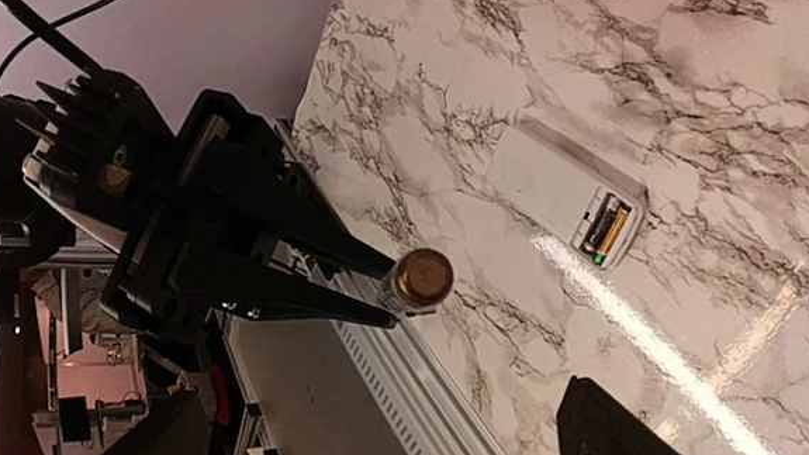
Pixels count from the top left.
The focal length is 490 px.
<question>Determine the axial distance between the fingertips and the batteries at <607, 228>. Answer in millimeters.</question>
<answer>About 185 mm</answer>
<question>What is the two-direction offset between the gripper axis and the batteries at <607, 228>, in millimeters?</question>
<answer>152 mm right and 77 mm down</answer>
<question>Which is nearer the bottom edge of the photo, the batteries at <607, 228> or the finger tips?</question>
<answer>The finger tips</answer>
